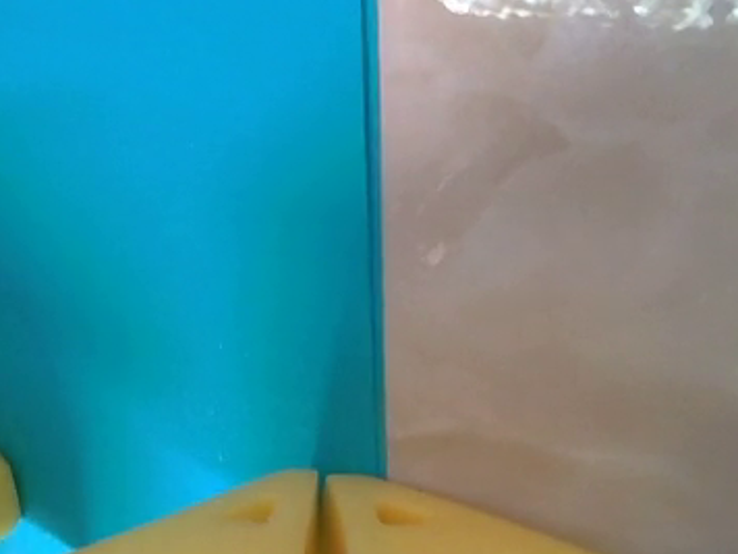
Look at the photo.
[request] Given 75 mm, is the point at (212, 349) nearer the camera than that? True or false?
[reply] False
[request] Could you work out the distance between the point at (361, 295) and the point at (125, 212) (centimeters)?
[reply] About 3.3 cm apart.
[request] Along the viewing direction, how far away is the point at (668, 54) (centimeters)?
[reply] About 6.0 cm from the camera.
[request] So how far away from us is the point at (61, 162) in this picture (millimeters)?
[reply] I'd estimate 99 mm.
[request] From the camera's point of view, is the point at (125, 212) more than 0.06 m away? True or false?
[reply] True
